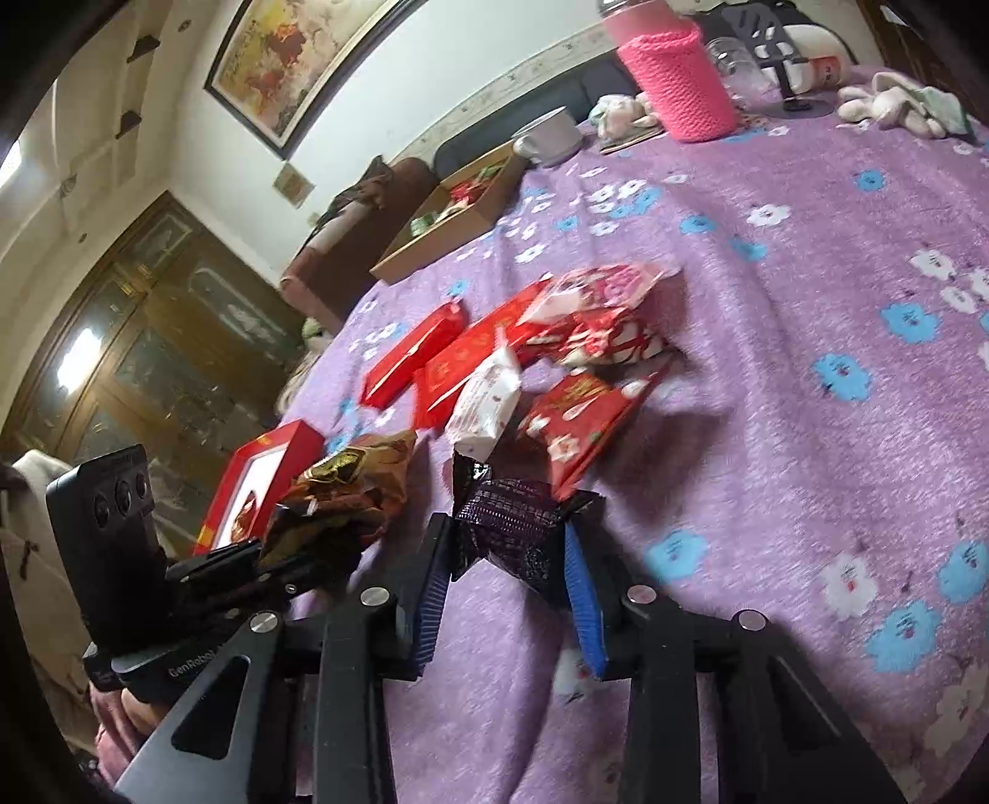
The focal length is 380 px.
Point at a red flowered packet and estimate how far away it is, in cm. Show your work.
Pixel: (386, 381)
Edge pixels: (362, 404), (462, 305)
Apparent span = sqrt((462 - 362)**2 + (404 - 305)**2) = 141 px
True span ~ 10.8 cm
Distance from the camera = focal length * true span / apparent span = 380 * 10.8 / 141 = 29.1 cm
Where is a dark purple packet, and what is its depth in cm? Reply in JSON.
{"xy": [510, 523], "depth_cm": 11.5}
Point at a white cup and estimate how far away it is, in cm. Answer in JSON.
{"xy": [551, 138], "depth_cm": 38.0}
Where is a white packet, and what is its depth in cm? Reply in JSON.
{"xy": [489, 397], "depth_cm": 15.0}
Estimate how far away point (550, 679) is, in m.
0.101
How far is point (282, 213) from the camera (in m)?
2.111
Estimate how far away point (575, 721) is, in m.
0.087
